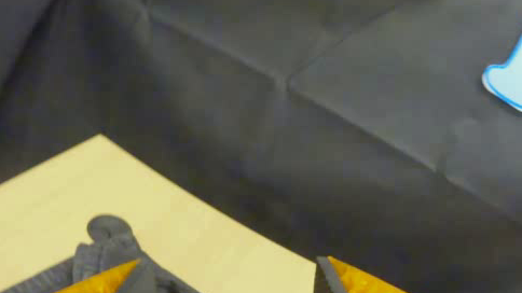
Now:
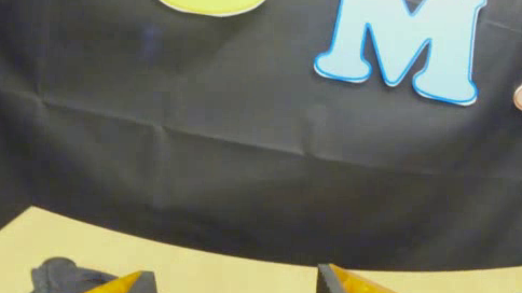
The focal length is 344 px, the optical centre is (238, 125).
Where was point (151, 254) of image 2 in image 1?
[226, 237]
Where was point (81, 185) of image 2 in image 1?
[162, 125]
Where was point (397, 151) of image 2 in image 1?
[520, 197]
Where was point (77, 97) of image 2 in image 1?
[192, 25]
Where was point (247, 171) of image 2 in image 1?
[362, 168]
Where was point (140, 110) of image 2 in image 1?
[266, 61]
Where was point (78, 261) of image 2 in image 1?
[134, 225]
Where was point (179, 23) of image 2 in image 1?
out of view
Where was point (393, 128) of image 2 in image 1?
out of view
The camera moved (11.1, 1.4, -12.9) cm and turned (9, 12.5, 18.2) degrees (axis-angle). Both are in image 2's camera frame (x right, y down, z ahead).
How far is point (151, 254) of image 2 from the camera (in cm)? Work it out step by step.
In image 1: (226, 237)
Lens distortion: too large to triangulate
Depth by eye ≈ 58.1 cm
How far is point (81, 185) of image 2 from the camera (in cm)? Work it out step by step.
In image 1: (162, 125)
Lens distortion: too large to triangulate
Depth by eye ≈ 85.8 cm
